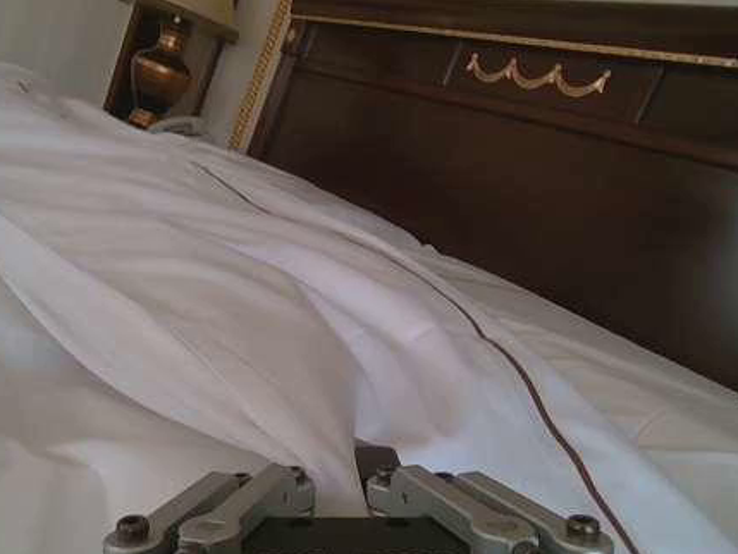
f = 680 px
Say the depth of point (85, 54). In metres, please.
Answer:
3.31 m.
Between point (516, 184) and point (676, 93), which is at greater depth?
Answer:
Point (516, 184).
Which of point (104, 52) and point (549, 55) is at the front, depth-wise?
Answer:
Point (549, 55).
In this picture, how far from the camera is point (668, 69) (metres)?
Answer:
1.15 m.
